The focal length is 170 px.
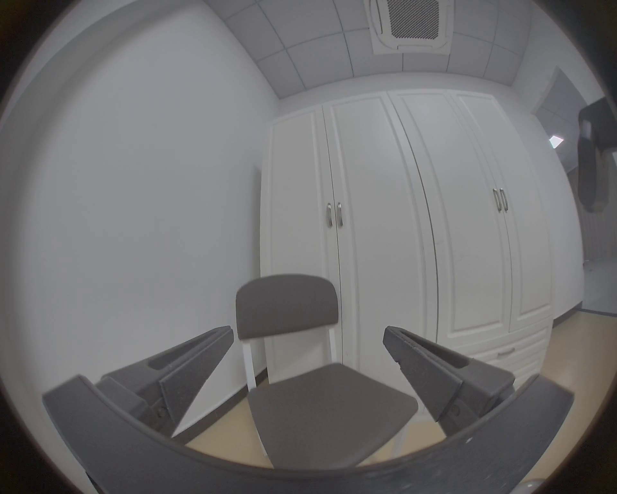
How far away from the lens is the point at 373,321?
2.032 ft

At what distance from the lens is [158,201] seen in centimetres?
52.9

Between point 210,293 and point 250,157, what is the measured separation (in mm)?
985

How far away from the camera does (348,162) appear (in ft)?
2.376

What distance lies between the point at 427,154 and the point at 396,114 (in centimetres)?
28.6

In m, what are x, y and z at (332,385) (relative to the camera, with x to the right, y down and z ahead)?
(0.078, 0.440, 0.435)

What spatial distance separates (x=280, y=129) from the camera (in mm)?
887

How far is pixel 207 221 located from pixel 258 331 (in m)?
0.602

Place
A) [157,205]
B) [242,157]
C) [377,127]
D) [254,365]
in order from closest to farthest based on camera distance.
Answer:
[157,205], [377,127], [254,365], [242,157]

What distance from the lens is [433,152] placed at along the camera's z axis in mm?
589

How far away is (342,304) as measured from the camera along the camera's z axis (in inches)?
26.41

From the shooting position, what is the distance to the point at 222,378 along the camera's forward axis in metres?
0.699

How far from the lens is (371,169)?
68.5cm

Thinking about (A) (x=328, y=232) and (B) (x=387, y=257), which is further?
(A) (x=328, y=232)

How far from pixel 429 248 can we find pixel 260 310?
667mm

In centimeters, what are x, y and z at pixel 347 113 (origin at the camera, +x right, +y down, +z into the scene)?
(21.6, -74.0, 75.2)

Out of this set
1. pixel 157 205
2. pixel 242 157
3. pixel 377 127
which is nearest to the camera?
pixel 157 205

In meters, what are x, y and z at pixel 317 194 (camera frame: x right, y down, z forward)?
(0.042, -0.247, 0.761)

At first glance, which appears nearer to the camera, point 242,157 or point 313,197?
point 313,197

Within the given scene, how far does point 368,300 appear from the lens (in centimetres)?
63.6

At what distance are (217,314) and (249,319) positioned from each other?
0.415m

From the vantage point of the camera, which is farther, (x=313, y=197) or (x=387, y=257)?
(x=313, y=197)

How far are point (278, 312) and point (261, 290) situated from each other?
0.302 feet
